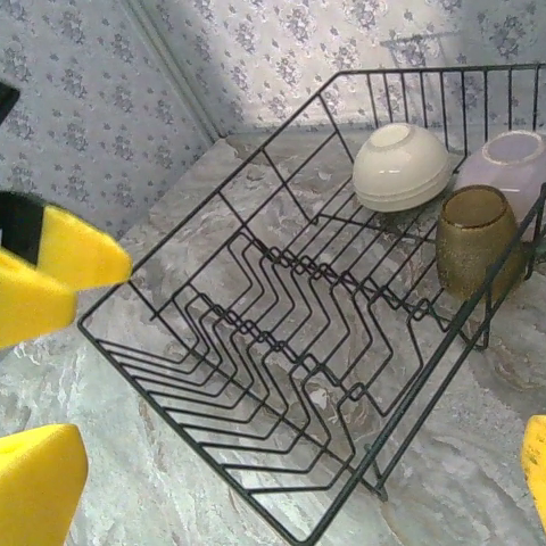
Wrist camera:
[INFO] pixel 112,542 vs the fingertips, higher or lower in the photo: lower
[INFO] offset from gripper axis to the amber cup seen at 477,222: 0.134 m to the right, 0.035 m down
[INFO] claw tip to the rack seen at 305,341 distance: 0.368 m
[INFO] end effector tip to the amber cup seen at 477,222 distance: 0.283 m
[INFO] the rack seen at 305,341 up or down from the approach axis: down
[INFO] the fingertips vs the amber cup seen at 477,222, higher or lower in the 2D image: lower
